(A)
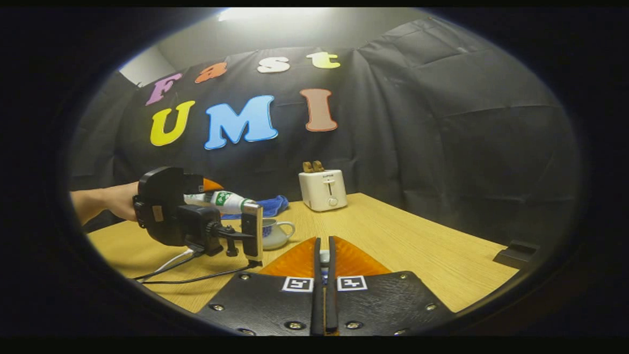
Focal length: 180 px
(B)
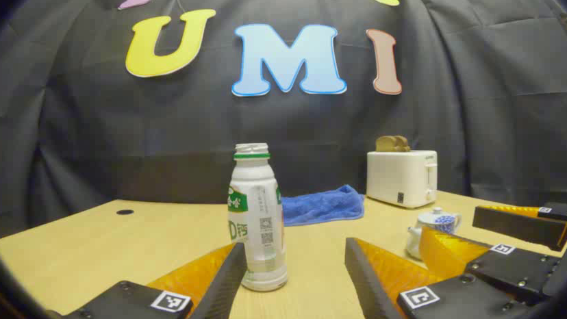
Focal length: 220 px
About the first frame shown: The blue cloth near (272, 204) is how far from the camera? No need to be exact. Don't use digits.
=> sixty-two centimetres
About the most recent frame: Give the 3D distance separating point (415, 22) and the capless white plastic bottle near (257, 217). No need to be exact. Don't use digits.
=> one hundred eight centimetres
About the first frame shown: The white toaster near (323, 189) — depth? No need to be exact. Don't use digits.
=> fifty-four centimetres
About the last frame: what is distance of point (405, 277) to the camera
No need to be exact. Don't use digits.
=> seven centimetres
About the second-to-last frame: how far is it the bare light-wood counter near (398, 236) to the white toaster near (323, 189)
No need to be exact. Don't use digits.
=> thirty-one centimetres
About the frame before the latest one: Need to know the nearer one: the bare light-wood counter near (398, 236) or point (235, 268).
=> point (235, 268)
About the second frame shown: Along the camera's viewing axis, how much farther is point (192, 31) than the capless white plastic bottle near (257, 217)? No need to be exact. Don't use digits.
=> forty centimetres
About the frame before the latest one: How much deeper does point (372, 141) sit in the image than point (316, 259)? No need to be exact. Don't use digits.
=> sixty-five centimetres
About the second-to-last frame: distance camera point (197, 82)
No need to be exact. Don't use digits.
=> seventy-two centimetres
